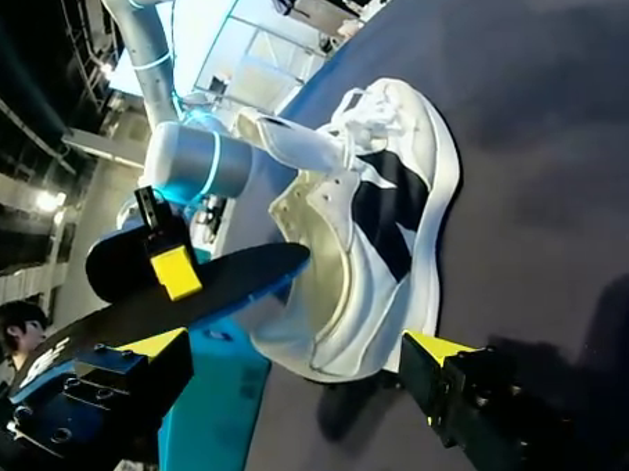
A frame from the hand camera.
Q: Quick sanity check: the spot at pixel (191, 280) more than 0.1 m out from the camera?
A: yes
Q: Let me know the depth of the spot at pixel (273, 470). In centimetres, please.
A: About 31.0 cm from the camera.
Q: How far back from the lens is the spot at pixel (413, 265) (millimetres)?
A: Around 201 mm.
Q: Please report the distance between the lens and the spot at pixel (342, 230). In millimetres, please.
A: Around 182 mm.
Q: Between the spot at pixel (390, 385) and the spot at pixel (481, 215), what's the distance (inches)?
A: Around 6.1 in.
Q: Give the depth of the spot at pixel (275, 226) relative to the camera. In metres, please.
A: About 0.591 m.
